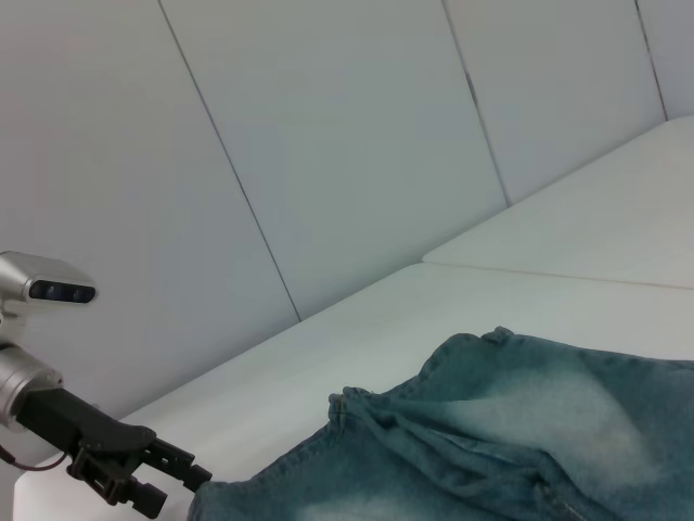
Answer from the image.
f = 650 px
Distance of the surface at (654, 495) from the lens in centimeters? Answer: 33.8 cm
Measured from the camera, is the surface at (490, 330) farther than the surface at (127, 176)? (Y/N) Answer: N
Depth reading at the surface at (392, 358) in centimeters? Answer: 67.2 cm
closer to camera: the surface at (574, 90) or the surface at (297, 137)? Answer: the surface at (297, 137)
